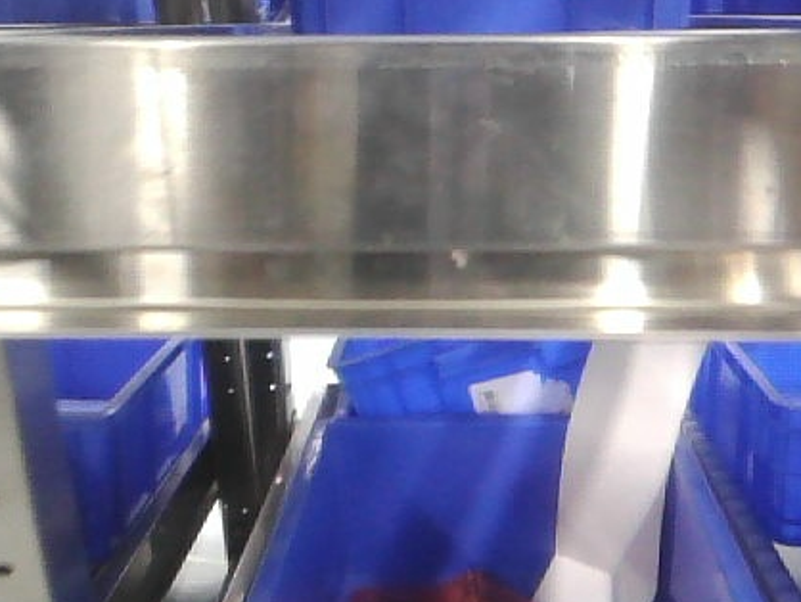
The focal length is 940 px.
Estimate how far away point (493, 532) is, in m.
0.945
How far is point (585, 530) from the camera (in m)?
0.921
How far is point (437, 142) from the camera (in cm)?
30.6
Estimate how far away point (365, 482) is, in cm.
94.3
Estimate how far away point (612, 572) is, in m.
0.917
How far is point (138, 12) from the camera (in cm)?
109.1
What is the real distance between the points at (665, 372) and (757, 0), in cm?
36.9
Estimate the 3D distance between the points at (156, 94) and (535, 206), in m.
0.128
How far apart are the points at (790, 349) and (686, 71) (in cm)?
117.8
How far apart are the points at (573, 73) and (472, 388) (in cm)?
68.8
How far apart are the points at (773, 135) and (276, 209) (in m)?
0.163
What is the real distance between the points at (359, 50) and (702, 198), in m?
0.120
